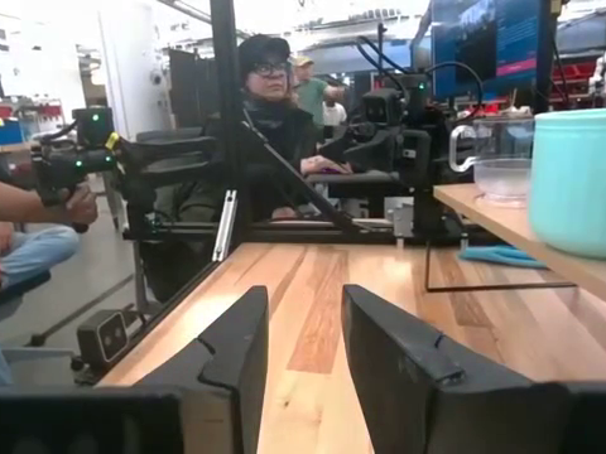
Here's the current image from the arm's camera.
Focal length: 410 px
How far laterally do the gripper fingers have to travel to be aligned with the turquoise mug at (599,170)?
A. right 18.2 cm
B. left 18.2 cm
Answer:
A
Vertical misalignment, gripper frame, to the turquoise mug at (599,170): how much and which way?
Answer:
up 0.4 cm
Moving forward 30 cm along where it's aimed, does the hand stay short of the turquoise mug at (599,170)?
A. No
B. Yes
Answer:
A
